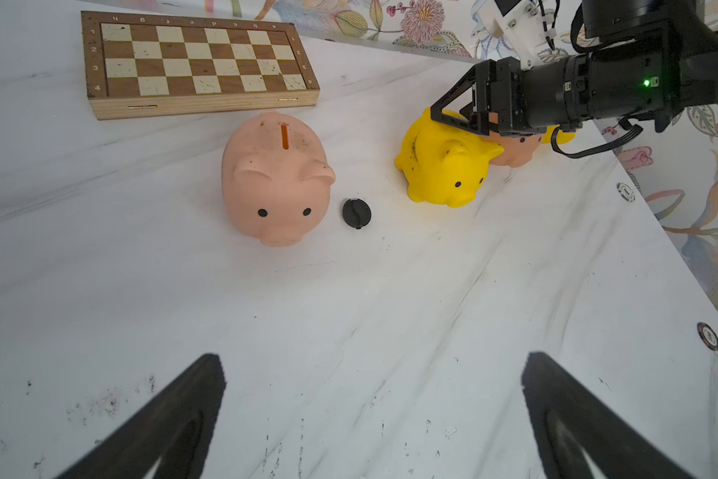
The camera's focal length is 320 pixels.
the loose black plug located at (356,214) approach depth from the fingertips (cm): 26.2
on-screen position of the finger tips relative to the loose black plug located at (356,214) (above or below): below
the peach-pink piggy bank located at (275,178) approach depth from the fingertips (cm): 16.7
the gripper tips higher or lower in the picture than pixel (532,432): higher
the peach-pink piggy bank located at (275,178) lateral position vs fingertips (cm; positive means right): -8.0
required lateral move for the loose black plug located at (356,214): left
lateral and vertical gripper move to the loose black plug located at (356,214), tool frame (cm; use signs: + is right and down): (-2.2, 10.0)
